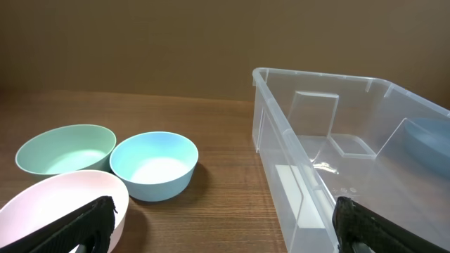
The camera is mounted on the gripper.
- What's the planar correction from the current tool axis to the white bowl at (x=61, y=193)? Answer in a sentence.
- Aligning the claw with the white bowl at (x=61, y=193) in the end effector's frame takes 0.196 meters left and 0.118 meters down.
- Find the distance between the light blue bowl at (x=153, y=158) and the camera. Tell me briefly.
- About 0.374 meters from the camera.
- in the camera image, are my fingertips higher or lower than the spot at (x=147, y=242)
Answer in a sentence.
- In the camera image, the fingertips appear higher than the spot at (x=147, y=242).
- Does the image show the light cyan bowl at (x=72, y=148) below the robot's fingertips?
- No.
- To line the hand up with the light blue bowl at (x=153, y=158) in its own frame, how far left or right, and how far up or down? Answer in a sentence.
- The gripper should go 0.118 meters left and 0.138 meters down.
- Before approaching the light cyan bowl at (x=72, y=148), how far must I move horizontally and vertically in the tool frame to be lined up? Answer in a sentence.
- In the gripper's frame, pointing the fingers straight at the light cyan bowl at (x=72, y=148) calls for a shift of 0.250 meters left and 0.122 meters down.
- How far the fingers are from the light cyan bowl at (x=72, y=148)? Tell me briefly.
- My estimate: 0.372 meters.
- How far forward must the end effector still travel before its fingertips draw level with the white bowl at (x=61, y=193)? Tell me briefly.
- Close to 0.137 meters.
